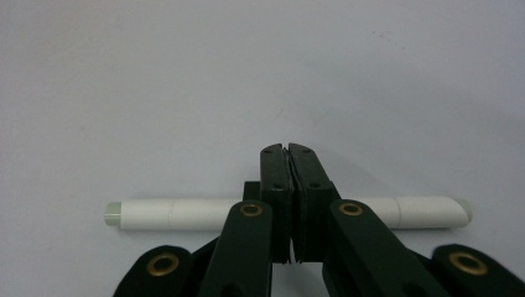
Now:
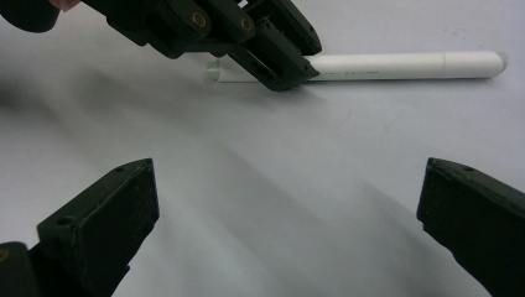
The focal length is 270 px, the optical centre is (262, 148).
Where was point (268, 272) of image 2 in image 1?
hidden
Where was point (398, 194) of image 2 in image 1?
hidden
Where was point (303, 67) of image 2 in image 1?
moved
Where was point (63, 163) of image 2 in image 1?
out of view
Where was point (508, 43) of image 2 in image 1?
[426, 46]
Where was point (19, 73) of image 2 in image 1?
out of view
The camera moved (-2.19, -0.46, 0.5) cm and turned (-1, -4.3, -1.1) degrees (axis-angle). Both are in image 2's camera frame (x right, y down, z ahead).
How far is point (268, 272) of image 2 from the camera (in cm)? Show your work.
Match in image 1: hidden, so can't triangulate
Estimated depth ≈ 10.8 cm
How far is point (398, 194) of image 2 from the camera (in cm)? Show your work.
Match in image 1: hidden, so can't triangulate
Estimated depth ≈ 11.6 cm
